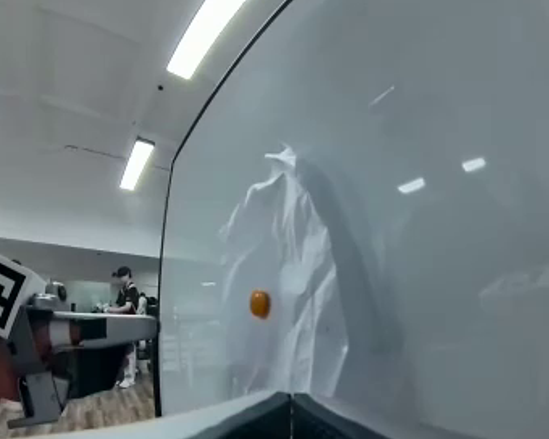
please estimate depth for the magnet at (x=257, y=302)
25.7 cm
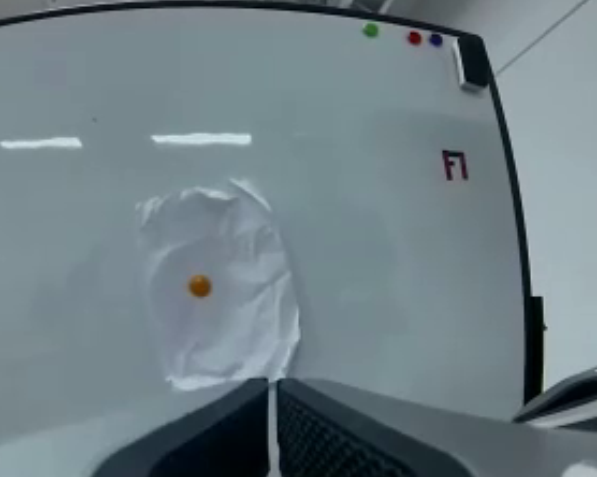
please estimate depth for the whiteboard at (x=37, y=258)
42.0 cm
